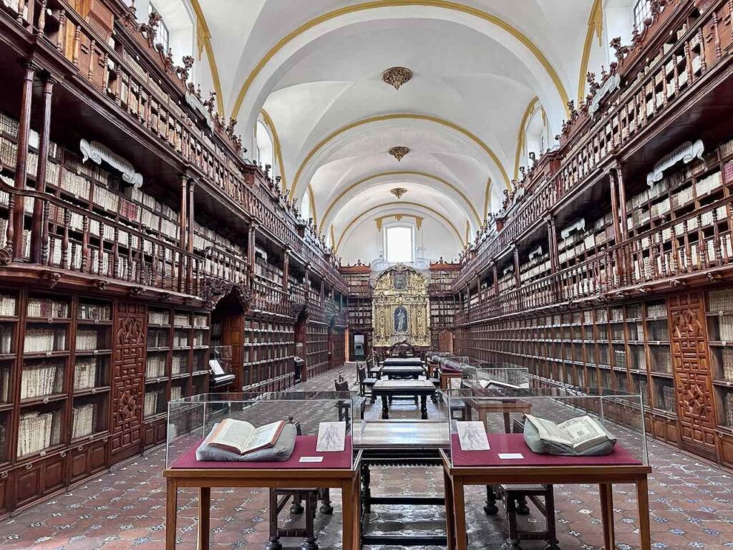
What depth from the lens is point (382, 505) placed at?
4.06 m

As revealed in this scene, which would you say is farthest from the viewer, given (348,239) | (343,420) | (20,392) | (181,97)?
(348,239)

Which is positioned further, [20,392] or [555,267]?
[555,267]

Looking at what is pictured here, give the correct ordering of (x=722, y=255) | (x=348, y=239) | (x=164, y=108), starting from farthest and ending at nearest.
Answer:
(x=348, y=239)
(x=164, y=108)
(x=722, y=255)

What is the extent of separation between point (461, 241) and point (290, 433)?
29426 mm

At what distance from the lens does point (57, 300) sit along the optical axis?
471cm

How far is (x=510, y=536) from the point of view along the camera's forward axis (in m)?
3.08

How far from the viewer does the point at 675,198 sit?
7.01 m

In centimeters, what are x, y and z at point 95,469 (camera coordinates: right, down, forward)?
(-282, 202, 502)

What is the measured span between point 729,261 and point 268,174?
11.8m

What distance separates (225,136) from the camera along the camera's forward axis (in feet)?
35.0

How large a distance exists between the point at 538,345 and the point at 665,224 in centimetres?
636

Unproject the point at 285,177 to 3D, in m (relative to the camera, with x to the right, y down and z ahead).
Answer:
(-2.99, -3.61, 17.92)

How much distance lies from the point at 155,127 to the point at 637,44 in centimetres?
748

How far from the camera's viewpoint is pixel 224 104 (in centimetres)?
1174

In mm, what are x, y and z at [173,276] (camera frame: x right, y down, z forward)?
(-2734, 25, 6832)

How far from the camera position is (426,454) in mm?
3328

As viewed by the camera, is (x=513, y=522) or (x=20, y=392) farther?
(x=20, y=392)

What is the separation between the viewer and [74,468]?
185 inches

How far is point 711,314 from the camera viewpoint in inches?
207

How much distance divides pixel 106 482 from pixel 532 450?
4229 millimetres

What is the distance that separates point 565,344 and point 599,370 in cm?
179

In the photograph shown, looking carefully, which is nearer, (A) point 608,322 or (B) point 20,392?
(B) point 20,392
